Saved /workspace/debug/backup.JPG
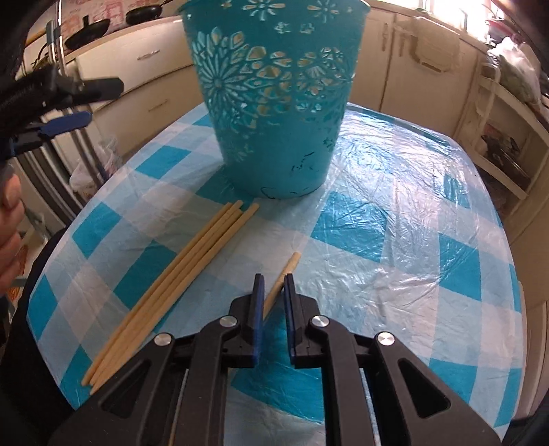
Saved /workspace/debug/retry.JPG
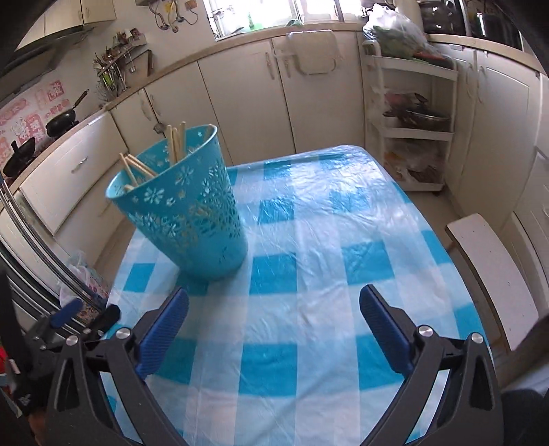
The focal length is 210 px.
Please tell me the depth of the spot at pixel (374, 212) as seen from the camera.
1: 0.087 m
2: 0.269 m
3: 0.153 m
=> 2
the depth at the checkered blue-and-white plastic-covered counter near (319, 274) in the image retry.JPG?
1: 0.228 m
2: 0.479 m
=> 1
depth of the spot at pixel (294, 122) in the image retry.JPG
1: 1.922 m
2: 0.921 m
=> 2
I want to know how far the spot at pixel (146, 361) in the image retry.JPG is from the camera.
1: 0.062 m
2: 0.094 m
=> 1
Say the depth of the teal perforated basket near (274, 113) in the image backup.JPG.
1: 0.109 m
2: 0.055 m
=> 1
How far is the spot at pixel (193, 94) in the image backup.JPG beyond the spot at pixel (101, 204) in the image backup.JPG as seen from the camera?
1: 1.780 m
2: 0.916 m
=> 2
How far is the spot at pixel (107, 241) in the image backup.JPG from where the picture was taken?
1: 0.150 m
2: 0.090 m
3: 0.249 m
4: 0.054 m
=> 1
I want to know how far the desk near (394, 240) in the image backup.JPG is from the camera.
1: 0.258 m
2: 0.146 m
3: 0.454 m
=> 2
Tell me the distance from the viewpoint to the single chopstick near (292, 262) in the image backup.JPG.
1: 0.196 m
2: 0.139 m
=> 2
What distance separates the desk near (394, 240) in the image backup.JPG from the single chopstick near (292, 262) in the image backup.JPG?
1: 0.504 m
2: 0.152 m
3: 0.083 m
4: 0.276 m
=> 3
